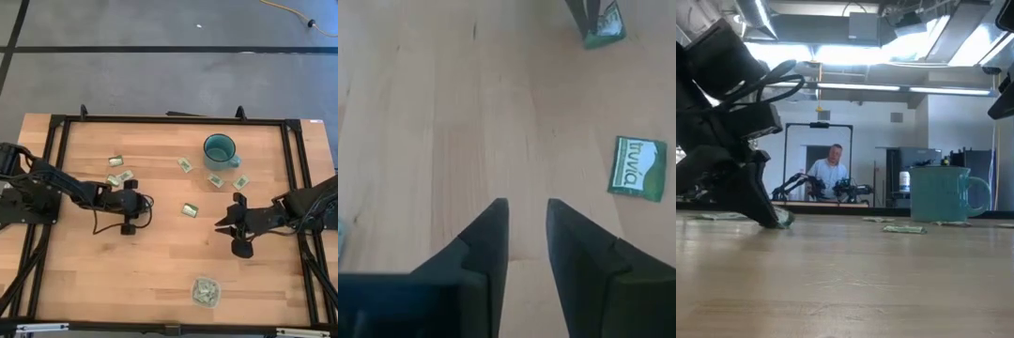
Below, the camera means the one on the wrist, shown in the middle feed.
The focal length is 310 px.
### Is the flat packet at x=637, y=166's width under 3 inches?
Yes.

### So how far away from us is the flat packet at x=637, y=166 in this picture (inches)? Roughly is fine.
About 9 inches.

